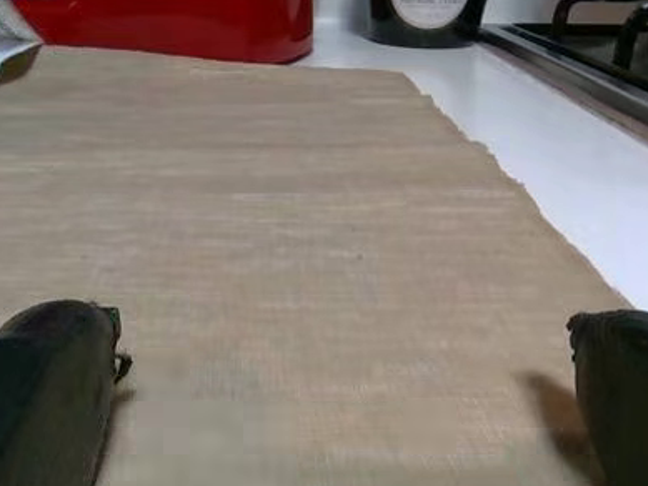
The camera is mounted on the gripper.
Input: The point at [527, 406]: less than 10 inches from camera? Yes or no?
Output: Yes.
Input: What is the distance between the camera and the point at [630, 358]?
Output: ~3 inches.
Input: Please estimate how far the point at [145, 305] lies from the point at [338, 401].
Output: ~2 inches.
